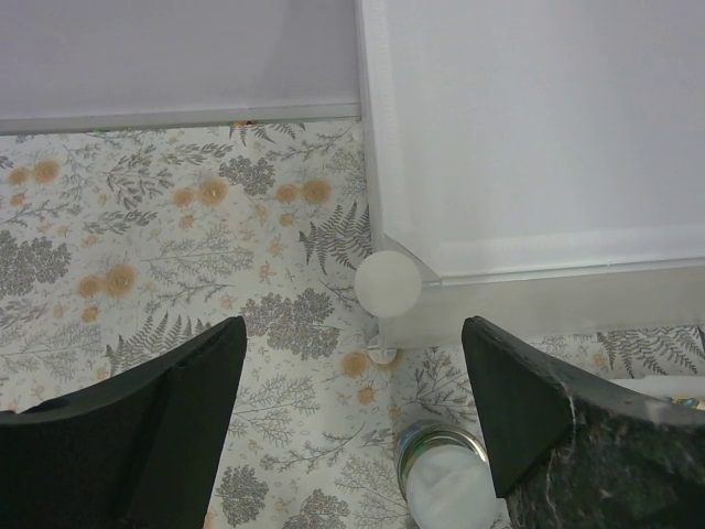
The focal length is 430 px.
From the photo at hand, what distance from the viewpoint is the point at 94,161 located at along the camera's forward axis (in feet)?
2.065

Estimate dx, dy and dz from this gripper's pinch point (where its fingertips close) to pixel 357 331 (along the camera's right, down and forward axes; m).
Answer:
(0.002, 0.058, 0.387)

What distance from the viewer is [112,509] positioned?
71 millimetres

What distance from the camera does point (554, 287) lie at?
0.841 feet

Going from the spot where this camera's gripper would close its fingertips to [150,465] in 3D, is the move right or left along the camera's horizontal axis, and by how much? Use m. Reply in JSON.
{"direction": "left", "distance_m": 0.038}

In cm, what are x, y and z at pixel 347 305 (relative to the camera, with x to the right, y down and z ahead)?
(-1.1, 4.6, 54.6)

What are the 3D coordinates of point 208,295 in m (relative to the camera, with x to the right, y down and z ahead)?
(-0.192, 0.034, 0.560)

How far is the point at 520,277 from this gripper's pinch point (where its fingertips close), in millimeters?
124

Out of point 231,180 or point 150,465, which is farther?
point 231,180

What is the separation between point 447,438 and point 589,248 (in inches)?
8.19

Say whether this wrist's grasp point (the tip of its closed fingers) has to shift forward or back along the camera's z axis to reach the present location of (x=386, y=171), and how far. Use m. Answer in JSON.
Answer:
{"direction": "forward", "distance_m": 0.101}

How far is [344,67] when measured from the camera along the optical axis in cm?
57.7

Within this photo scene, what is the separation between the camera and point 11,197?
0.619 m

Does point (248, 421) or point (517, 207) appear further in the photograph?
point (248, 421)

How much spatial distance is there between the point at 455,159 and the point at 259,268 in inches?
14.64

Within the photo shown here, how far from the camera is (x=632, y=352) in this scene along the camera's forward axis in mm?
512

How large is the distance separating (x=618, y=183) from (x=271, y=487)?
45.9 cm

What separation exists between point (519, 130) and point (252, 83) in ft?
1.500

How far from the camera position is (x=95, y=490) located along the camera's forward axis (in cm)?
6.6

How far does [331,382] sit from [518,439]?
438 mm

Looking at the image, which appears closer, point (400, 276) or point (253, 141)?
point (400, 276)

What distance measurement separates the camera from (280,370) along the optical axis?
52.7 cm

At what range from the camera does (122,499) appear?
0.073 m

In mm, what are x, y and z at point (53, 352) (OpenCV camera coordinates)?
(-390, 106, 549)

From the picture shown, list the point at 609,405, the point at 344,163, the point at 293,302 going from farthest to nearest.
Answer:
the point at 344,163 > the point at 293,302 > the point at 609,405

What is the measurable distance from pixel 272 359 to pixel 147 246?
238mm

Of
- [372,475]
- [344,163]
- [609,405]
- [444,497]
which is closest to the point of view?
[609,405]
